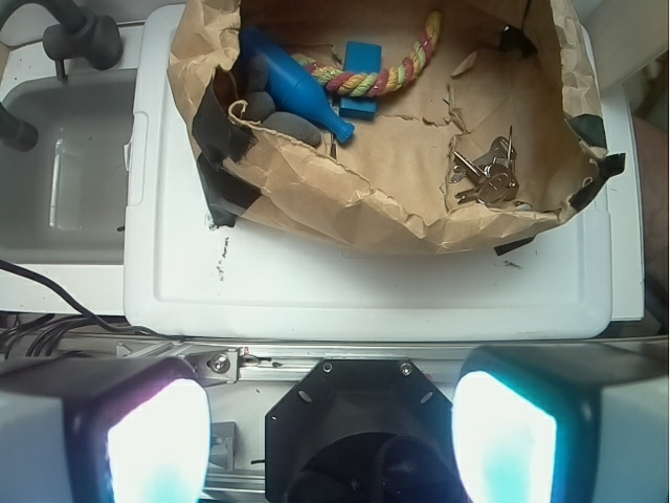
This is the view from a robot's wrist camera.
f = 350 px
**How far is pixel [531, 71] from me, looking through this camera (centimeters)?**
Approx. 26.9 centimeters.

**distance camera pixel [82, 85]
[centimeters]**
Approx. 29.9 centimeters.

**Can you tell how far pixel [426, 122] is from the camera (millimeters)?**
Approx. 290 millimeters.

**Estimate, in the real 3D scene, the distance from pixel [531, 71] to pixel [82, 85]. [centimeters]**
Approx. 39.4 centimeters.

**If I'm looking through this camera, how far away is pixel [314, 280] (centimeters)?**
Approx. 27.8 centimeters.

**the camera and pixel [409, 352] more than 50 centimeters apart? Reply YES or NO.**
NO.

